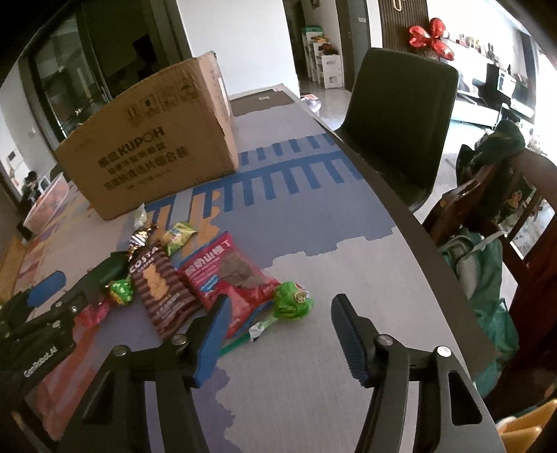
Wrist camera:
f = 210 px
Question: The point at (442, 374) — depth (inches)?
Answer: Around 1.8 inches.

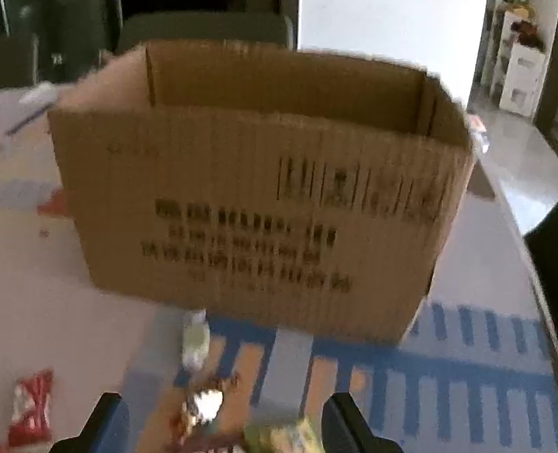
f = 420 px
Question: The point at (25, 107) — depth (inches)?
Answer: Around 25.3 inches.

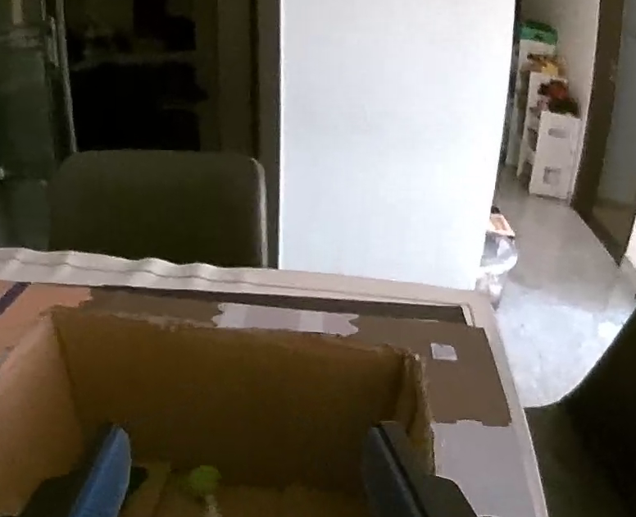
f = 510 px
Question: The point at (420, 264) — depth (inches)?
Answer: Around 58.6 inches.

